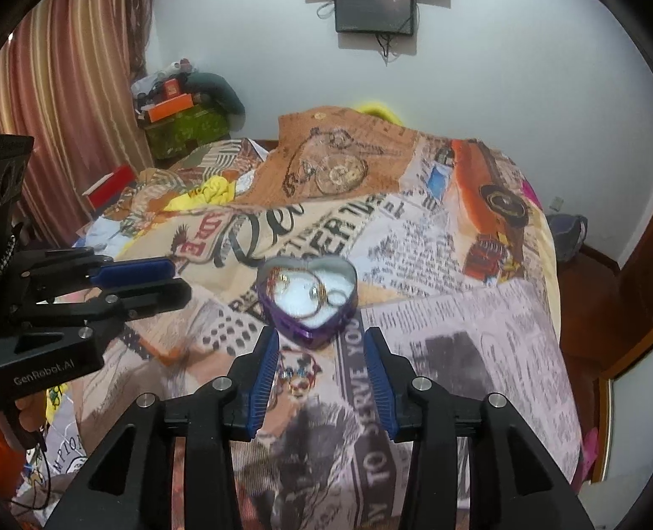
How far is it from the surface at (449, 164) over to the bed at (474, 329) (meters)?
Around 0.575 m.
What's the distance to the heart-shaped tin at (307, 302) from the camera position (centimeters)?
Around 24.5 cm.
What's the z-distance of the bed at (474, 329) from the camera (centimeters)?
Around 23.8 cm.
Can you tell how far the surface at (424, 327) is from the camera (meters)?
Around 0.244 m.
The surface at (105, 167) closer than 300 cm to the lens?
Yes.
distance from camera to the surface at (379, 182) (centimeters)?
Around 53.0 cm.
